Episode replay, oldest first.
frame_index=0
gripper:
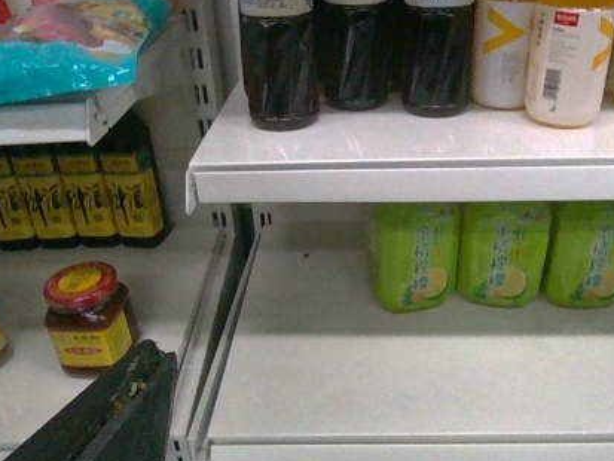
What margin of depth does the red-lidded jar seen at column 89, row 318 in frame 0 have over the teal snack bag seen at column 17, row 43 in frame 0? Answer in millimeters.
162 mm
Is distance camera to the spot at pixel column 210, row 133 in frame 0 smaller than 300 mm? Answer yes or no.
no
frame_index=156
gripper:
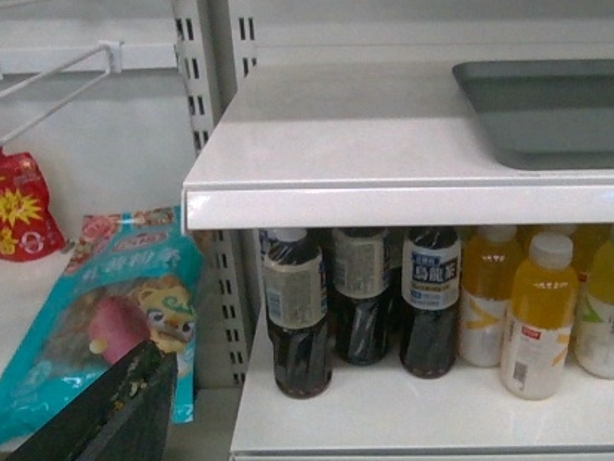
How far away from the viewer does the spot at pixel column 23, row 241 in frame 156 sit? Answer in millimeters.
857 mm
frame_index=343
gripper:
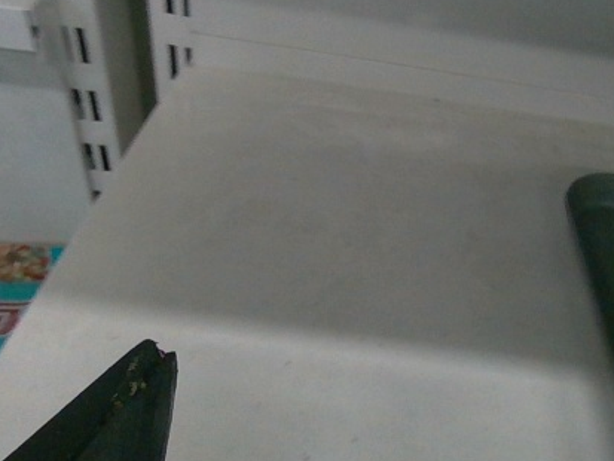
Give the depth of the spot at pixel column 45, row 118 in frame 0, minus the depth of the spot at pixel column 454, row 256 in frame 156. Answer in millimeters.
-141 mm
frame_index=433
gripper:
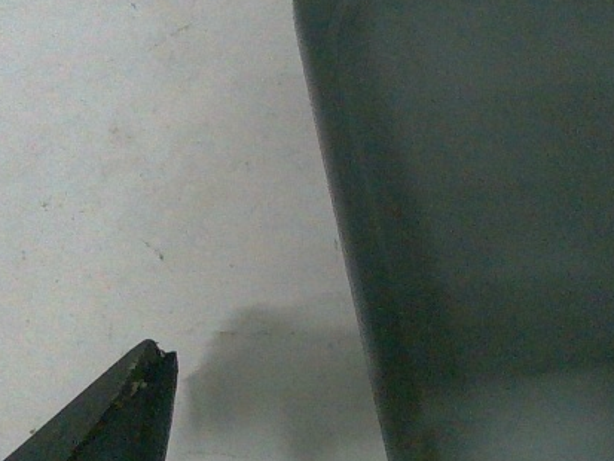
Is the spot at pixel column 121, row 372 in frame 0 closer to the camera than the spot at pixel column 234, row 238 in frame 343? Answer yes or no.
yes
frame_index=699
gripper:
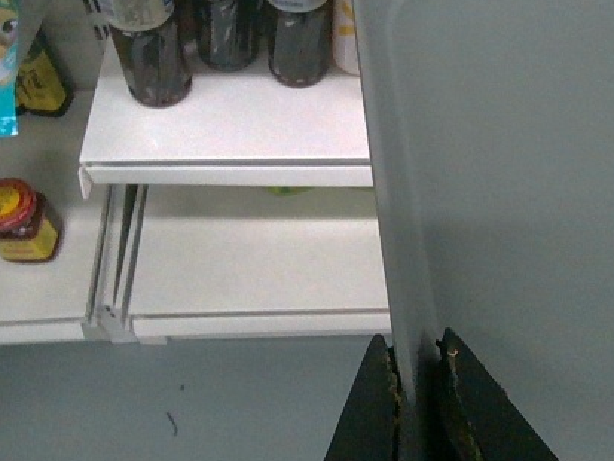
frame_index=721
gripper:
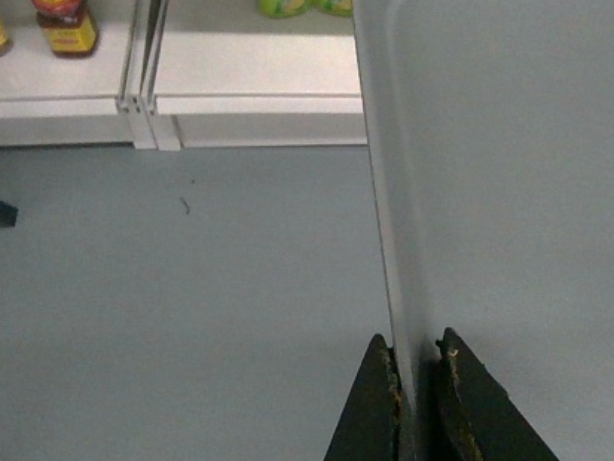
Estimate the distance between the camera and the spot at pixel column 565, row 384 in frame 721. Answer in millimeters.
101 mm
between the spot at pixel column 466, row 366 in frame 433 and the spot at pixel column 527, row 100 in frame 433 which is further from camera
the spot at pixel column 527, row 100 in frame 433
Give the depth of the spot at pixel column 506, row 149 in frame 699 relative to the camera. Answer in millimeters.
126 mm
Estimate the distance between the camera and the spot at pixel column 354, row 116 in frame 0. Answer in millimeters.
573 mm
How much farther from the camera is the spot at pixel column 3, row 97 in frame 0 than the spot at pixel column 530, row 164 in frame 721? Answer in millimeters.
329 mm
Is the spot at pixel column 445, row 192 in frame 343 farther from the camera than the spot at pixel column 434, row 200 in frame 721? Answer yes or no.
yes
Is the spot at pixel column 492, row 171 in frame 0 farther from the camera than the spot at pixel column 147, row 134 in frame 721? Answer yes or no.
no
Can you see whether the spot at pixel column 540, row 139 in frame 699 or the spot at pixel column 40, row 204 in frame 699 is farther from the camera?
the spot at pixel column 40, row 204 in frame 699
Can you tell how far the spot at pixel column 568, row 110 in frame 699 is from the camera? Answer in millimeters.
130 mm
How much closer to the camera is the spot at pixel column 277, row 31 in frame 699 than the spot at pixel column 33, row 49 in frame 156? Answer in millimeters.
177 mm
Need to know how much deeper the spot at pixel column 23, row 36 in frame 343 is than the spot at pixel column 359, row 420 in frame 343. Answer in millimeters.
176 mm
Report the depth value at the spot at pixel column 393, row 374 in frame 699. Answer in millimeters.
83 mm
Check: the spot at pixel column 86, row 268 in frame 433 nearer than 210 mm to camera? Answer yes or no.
yes
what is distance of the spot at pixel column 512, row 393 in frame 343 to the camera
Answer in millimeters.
240 mm
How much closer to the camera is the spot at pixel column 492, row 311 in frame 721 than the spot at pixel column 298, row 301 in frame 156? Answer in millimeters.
506 mm
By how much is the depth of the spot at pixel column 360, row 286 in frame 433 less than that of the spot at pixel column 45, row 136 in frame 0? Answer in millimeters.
368 mm
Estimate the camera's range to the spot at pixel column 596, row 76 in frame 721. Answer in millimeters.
133 mm
